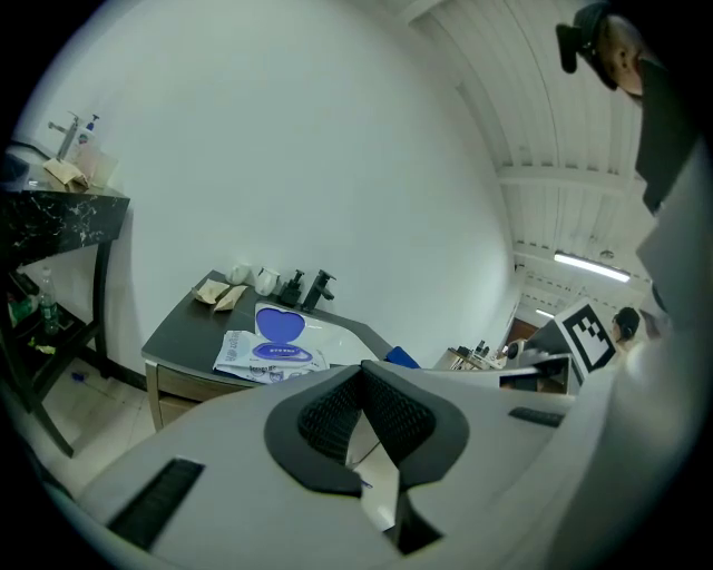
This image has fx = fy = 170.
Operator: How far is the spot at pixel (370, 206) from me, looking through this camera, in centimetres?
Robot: 74.8 centimetres.
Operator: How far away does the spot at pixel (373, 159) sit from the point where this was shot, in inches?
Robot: 26.8 inches.
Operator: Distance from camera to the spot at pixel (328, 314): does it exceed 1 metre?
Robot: No.
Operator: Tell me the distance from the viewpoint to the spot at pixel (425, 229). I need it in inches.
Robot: 38.9 inches.
